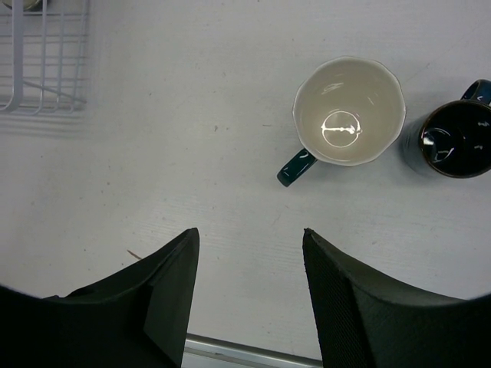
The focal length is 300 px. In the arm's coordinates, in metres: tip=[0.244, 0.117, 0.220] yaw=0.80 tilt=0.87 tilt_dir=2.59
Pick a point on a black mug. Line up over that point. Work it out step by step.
Black mug: at (447, 143)
Going straight down, the gripper lands at: (295, 197)
Gap right in the image ≈ 0.154 m
Gap up in the image ≈ 0.056 m
Image right, in the arm's axes = (cos(yaw), sin(yaw)) = (cos(0.80), sin(0.80)) = (0.697, 0.717)
Image up, in the arm's axes = (-sin(yaw), cos(yaw)) = (-0.717, 0.697)
Move = gap right * image right + gap up * image up = 0.154 * (0.697, 0.717) + 0.056 * (-0.717, 0.697) = (0.067, 0.149) m
New position = tip + move = (0.244, 0.117) + (0.067, 0.149) = (0.311, 0.266) m
Length of the move = sqrt(0.067^2 + 0.149^2) = 0.163 m
Lined up to begin with (within 0.02 m)? 0.163 >= 0.02, so no
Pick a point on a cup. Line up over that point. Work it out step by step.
Cup: at (348, 107)
Going straight down, the gripper lands at: (295, 197)
Gap right in the image ≈ 0.053 m
Gap up in the image ≈ 0.078 m
Image right, in the arm's axes = (cos(yaw), sin(yaw)) = (cos(0.80), sin(0.80)) = (0.697, 0.717)
Image up, in the arm's axes = (-sin(yaw), cos(yaw)) = (-0.717, 0.697)
Move = gap right * image right + gap up * image up = 0.053 * (0.697, 0.717) + 0.078 * (-0.717, 0.697) = (-0.019, 0.092) m
New position = tip + move = (0.244, 0.117) + (-0.019, 0.092) = (0.225, 0.209) m
Length of the move = sqrt((-0.019)^2 + 0.092^2) = 0.094 m
Lined up to begin with (within 0.02 m)? 0.094 >= 0.02, so no
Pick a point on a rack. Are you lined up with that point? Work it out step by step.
Rack: at (43, 42)
Going straight down, the gripper lands at: (295, 197)
Gap right in the image ≈ -0.345 m
Gap up in the image ≈ 0.212 m
Image right, in the arm's axes = (cos(yaw), sin(yaw)) = (cos(0.80), sin(0.80)) = (0.697, 0.717)
Image up, in the arm's axes = (-sin(yaw), cos(yaw)) = (-0.717, 0.697)
Move = gap right * image right + gap up * image up = -0.345 * (0.697, 0.717) + 0.212 * (-0.717, 0.697) = (-0.392, -0.100) m
New position = tip + move = (0.244, 0.117) + (-0.392, -0.100) = (-0.148, 0.017) m
Length of the move = sqrt((-0.392)^2 + (-0.100)^2) = 0.405 m
Lined up (within 0.02 m)? 0.405 >= 0.02, so no
